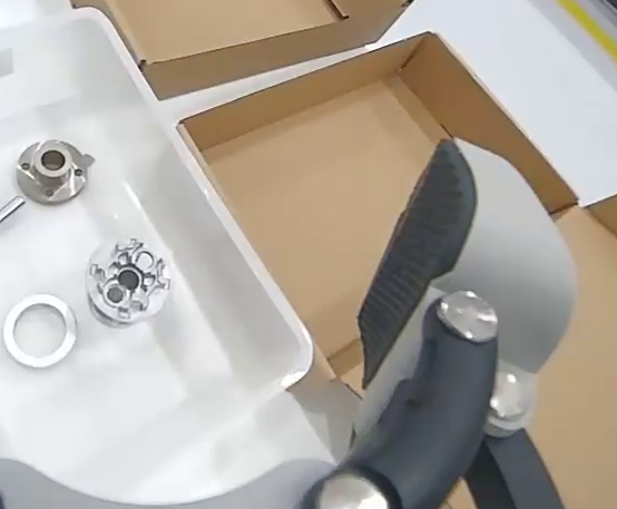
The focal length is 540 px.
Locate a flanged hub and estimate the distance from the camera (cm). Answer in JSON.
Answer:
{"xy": [50, 168], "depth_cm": 38.6}

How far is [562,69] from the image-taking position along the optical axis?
1.75m

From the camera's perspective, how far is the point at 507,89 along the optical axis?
1.61 meters

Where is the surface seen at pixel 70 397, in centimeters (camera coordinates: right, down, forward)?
(-15.7, 9.6, 35.9)

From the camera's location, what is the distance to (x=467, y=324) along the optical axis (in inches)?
3.42

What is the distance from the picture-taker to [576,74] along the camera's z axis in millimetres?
1769

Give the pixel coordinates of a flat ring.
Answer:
(38,328)

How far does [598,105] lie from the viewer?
1.75 metres

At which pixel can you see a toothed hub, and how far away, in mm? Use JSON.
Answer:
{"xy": [127, 280], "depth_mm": 384}

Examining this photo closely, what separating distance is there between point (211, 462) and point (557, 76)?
1.70m

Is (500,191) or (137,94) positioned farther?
(137,94)

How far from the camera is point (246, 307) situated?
387mm

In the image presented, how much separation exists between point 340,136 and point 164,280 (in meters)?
0.23

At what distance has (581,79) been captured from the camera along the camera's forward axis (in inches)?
69.55

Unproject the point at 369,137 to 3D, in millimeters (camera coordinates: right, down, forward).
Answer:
(56, -111, 546)

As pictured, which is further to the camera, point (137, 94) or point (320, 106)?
point (320, 106)

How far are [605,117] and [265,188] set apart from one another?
1.58m

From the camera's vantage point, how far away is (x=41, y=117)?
39.3 cm

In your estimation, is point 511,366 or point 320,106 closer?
point 511,366

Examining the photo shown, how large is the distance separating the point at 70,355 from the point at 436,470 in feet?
1.12
